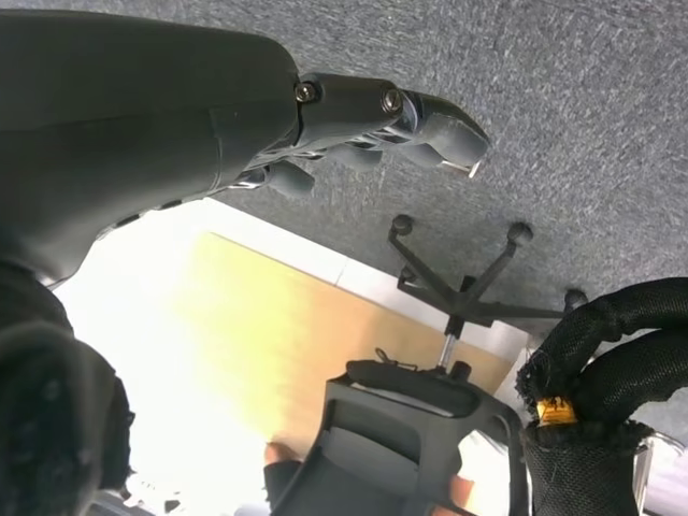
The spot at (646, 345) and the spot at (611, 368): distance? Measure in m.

Straight line: 0.011 m.

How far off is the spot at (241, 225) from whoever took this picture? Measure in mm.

It's 1731 mm away.

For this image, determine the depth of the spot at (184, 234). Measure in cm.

About 173.7 cm from the camera.

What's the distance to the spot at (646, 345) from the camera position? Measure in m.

That's 0.123 m.

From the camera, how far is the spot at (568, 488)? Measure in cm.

Estimated at 11.9 cm.

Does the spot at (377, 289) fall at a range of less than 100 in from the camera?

yes

